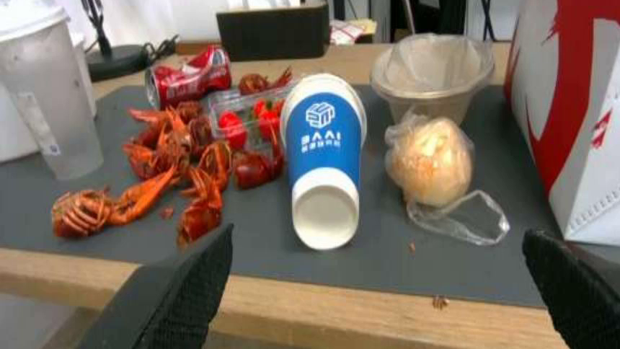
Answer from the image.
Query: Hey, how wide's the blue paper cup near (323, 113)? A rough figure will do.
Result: 6 cm
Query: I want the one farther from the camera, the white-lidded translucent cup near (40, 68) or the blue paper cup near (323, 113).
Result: It would be the white-lidded translucent cup.
